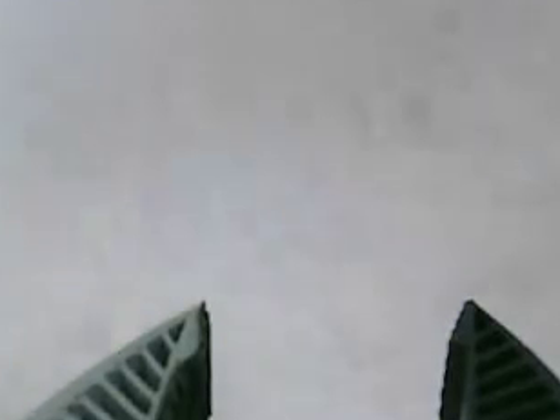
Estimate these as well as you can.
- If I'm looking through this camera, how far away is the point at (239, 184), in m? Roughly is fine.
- 0.23 meters
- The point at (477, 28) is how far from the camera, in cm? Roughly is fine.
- 23 centimeters
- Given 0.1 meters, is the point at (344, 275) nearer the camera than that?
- no
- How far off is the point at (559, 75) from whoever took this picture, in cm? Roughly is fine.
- 22 centimeters
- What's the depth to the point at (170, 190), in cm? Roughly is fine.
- 24 centimeters
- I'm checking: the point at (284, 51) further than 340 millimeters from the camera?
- no
